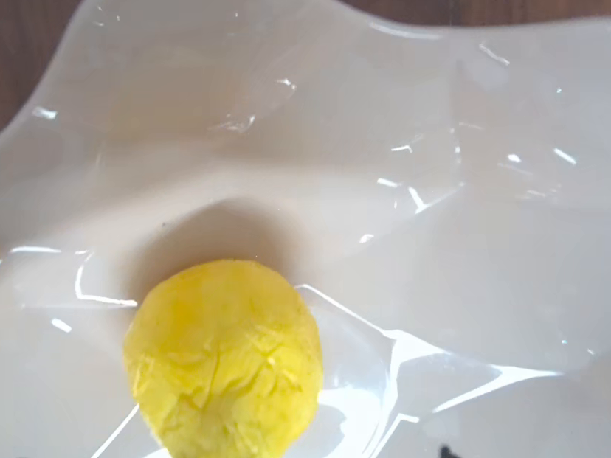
**How wide must the gripper open to fit around the yellow fruit?
1: 1.5 cm 2: 9.4 cm 3: 2.7 cm 4: 5.1 cm**
4

**Say which is more distant from the camera: the yellow fruit or the fruit bowl.
1: the fruit bowl 2: the yellow fruit**
1

**Taking depth into account, what's the distance between the yellow fruit located at column 222, row 351 and the fruit bowl located at column 596, row 422?
1: 2.3 cm 2: 12.6 cm 3: 4.0 cm 4: 7.1 cm**
2

